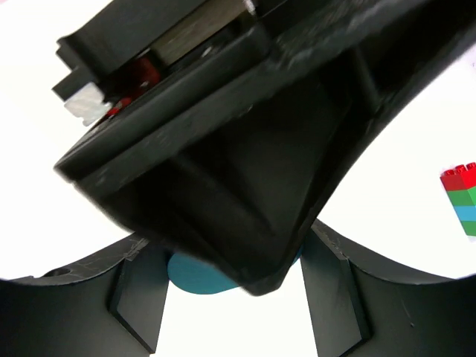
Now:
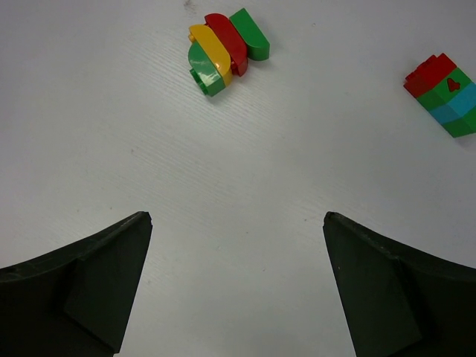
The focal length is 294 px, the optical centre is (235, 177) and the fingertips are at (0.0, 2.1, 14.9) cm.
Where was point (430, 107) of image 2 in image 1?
[457, 203]
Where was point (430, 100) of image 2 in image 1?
[459, 198]
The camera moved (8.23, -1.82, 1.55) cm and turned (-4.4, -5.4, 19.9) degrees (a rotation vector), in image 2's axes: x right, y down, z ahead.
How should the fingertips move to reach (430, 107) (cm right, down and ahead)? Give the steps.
Match in image 1: (457, 203)
Lens distortion: small
Corrected for the turn = (457, 203) rotated by (4.4, 5.4, -19.9) degrees = (496, 93)
Parallax in x = 496 - 430 = 66 px
Pixels from centre = 496 - 235 = 261 px
Depth = (focal length * move right - pixels from centre * move ahead) / parallax = (294 * 8.23 - 261 * 1.55) / 66 = (2419.62 - 404.55) / 66 = 2015.07 / 66 = 30.5 cm
Right of the camera ~ 20.5 cm
Down from the camera ~ -7.4 cm
From the fingertips = (right, down, depth) - fingertips = (20.5, -7.4, 30.5) - (0.0, 2.1, 14.9) = (20.5, -9.5, 15.6) cm
Between the fingers? no
